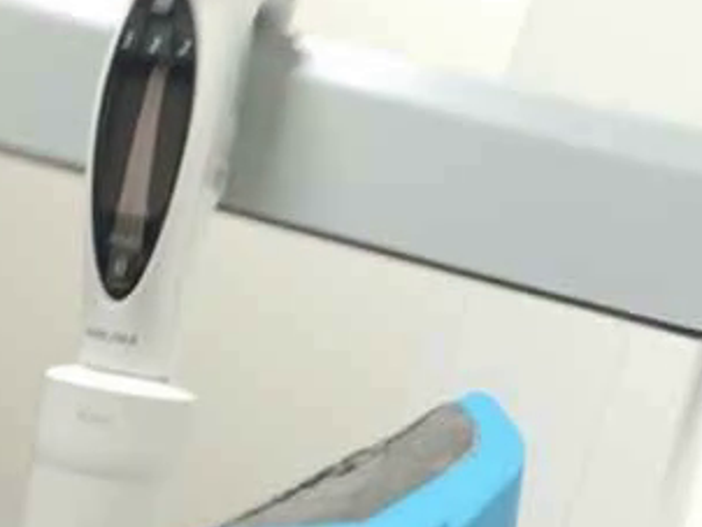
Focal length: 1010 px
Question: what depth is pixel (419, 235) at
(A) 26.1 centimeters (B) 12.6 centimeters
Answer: A

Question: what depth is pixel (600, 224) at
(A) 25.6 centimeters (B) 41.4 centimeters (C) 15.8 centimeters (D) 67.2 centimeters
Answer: A

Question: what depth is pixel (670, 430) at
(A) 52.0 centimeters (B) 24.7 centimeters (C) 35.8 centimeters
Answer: C

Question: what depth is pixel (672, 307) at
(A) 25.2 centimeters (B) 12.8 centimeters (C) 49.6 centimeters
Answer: A

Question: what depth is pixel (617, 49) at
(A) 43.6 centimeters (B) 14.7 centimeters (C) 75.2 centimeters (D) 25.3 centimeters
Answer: A

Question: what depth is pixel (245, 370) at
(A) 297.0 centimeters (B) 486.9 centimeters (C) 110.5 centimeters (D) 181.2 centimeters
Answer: C

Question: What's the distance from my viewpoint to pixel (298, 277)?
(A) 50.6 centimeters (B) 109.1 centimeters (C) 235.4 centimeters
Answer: B

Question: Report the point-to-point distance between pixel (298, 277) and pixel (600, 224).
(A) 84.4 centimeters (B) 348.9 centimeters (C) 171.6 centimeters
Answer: A

